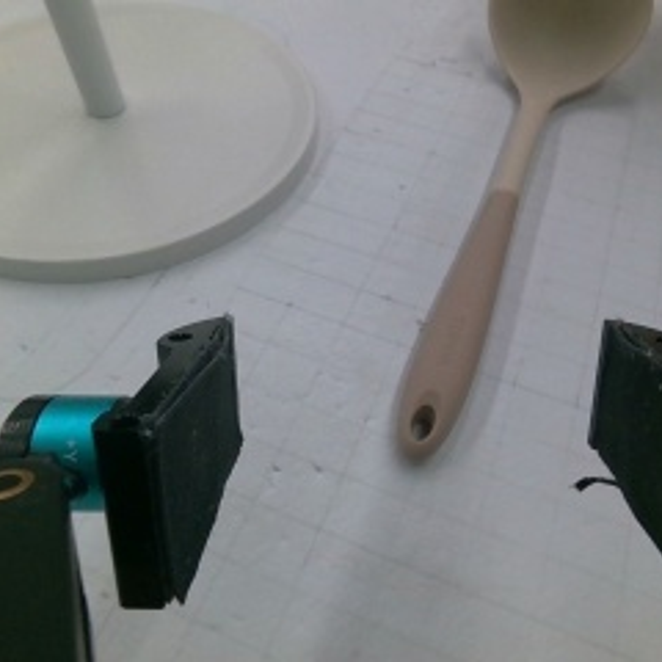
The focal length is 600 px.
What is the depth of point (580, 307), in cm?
25.4
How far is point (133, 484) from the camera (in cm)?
7.3
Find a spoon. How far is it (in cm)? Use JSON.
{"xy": [564, 39], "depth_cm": 33.6}
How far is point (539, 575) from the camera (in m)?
0.189
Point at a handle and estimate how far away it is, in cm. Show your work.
Location: (445, 357)
Endpoints: (432, 312), (486, 333)
Size in pixels = √((486 − 432)² + (333 − 312)²) = 58 px
True size ≈ 2.2 cm
Distance = focal length × true size / size in pixels = 600 × 2.2 / 58 = 22.8 cm
